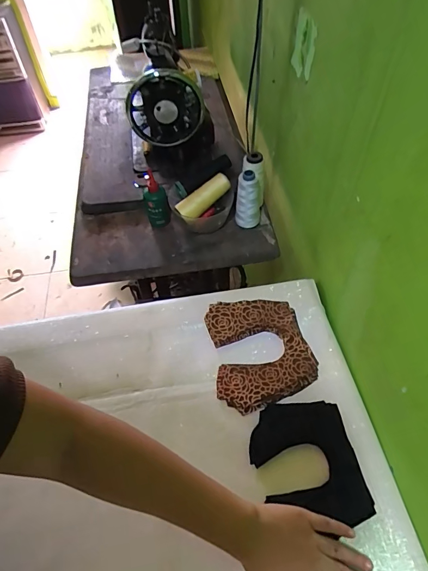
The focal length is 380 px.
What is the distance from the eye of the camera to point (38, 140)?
2303 mm

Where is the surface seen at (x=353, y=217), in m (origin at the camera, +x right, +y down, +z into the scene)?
(0.179, -0.087, 0.491)

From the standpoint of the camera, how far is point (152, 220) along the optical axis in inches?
29.27

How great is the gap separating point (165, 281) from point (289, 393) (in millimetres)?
623

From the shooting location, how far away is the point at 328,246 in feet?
1.999

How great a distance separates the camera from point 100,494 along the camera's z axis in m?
0.343

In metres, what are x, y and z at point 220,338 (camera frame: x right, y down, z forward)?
(0.010, 0.081, 0.581)

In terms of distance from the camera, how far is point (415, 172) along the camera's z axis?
1.140 feet

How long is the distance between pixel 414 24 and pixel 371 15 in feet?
0.254

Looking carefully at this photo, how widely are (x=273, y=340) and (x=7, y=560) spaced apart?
42.2 centimetres

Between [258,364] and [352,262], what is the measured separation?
0.638 ft

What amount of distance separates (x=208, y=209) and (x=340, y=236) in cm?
27.8

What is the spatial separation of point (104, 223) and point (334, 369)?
1.674 ft

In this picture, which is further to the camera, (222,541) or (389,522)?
(389,522)

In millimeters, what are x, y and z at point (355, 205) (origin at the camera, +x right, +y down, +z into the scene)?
(178, -101, 481)

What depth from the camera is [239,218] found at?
73.1 cm

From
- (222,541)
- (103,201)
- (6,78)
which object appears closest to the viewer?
(222,541)

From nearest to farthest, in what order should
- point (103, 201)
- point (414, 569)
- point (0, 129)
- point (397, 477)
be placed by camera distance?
point (414, 569) → point (397, 477) → point (103, 201) → point (0, 129)

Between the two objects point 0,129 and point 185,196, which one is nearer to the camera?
point 185,196

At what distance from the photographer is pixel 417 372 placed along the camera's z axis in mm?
392

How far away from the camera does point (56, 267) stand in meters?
1.640

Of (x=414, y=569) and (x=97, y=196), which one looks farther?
(x=97, y=196)

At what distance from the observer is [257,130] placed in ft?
2.966
